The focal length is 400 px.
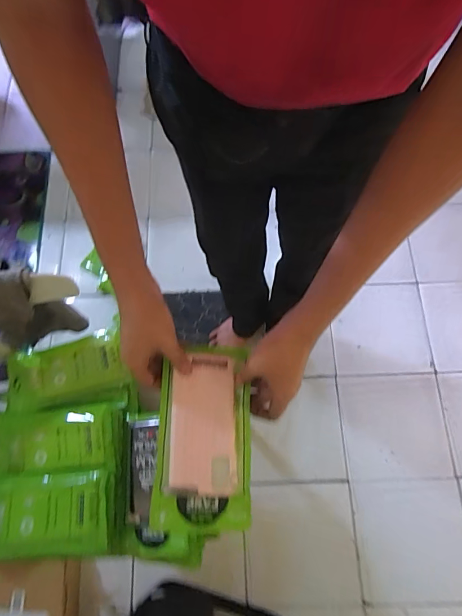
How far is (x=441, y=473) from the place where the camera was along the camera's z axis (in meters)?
1.10

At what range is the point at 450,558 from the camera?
3.361 ft

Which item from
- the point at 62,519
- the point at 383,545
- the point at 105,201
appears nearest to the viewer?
the point at 105,201

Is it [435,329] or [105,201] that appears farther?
[435,329]

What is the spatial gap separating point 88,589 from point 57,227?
3.735 feet

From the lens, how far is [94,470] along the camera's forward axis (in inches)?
23.49

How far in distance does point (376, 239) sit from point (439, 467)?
3.306 feet

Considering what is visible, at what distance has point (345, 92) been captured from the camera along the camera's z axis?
1.140 ft

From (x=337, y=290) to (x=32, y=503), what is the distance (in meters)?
0.54

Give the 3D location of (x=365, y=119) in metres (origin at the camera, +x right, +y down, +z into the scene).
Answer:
(0.155, -0.217, 0.479)

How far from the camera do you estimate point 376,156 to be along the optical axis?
1.696 feet

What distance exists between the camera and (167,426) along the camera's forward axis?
449 mm

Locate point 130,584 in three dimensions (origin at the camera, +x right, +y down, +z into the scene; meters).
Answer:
(-0.262, 0.718, 0.981)

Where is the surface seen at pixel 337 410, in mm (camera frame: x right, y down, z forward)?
(318, 310, 1183)

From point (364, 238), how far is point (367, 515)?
97.7cm

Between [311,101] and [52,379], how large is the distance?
580 millimetres

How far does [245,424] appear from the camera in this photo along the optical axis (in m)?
0.47

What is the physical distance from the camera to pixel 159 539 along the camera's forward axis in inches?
23.03

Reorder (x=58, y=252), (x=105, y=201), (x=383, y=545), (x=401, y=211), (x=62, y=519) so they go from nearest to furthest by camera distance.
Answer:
(x=401, y=211), (x=105, y=201), (x=62, y=519), (x=383, y=545), (x=58, y=252)

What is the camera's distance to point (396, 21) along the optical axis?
0.26m

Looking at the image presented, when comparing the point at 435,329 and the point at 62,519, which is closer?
the point at 62,519

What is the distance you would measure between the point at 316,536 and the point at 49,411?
816mm

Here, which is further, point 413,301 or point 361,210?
point 413,301
